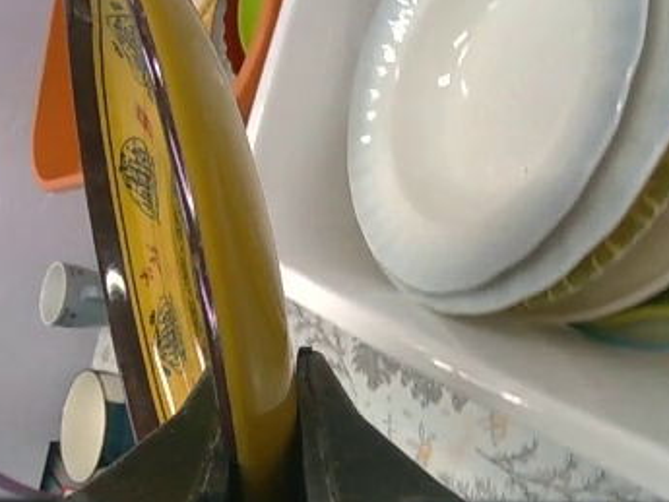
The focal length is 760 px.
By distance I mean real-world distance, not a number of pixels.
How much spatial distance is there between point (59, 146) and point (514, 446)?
478mm

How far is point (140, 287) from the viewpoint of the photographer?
216 millimetres

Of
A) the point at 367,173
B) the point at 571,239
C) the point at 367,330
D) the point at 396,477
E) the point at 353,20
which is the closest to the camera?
the point at 396,477

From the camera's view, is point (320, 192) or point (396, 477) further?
point (320, 192)

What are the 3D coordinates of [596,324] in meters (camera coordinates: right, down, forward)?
(0.112, 0.032, 0.334)

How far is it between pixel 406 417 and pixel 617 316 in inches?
8.44

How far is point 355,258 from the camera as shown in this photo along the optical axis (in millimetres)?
405

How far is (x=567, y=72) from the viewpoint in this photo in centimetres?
30.6

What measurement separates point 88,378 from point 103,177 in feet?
1.922

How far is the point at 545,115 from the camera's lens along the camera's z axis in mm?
313

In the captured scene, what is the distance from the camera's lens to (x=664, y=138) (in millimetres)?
237

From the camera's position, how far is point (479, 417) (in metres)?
0.460

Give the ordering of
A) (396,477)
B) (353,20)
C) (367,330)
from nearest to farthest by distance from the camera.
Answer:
(396,477)
(367,330)
(353,20)

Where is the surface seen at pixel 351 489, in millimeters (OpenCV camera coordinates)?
(2, 25, 80)

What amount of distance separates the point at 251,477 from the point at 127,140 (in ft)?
0.418

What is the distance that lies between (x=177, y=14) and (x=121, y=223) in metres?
0.118

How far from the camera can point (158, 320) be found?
0.688 ft

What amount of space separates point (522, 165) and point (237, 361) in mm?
241

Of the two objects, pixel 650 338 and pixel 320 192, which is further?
pixel 320 192

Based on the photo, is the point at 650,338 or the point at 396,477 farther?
the point at 650,338

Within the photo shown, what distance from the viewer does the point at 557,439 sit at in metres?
0.232

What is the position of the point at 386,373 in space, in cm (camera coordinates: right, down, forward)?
(3.5, 8.4, 52.6)

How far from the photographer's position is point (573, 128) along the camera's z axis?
10.76 inches
